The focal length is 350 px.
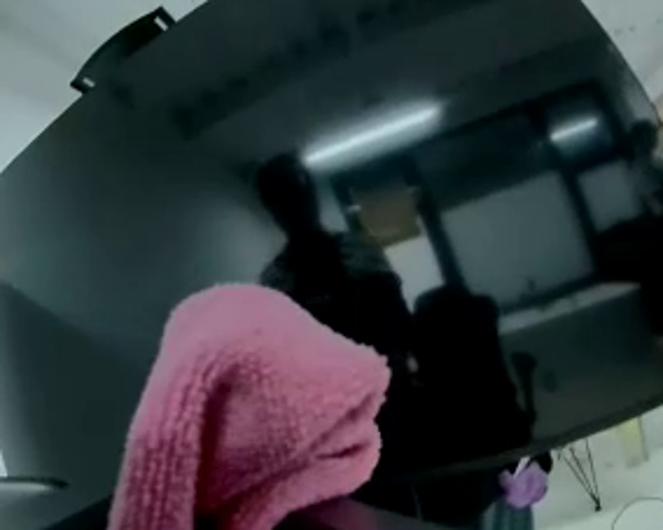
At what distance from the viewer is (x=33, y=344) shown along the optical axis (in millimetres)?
455

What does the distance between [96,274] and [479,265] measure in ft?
1.661

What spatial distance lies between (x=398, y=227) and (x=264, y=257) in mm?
153

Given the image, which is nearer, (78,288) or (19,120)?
(78,288)

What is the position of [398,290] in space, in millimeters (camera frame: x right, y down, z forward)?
(71, 27, 395)

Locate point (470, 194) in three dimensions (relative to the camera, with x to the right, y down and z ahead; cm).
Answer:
(14.9, -7.4, 39.3)

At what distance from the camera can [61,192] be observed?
47.1cm

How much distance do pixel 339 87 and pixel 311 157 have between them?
9.5cm

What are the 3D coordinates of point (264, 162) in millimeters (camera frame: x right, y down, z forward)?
(-77, -128, 428)

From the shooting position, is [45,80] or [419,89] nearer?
[419,89]

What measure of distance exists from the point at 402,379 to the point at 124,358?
1.224 ft

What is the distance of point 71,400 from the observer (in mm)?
436

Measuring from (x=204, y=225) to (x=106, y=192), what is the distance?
7.36 inches

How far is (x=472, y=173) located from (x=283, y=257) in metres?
0.227

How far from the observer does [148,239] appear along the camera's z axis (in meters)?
0.442

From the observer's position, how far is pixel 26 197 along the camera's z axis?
48.4 cm

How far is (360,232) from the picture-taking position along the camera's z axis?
406 millimetres

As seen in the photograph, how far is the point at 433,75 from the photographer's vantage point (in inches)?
16.11

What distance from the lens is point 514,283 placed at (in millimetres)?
380

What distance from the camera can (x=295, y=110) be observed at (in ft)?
1.406
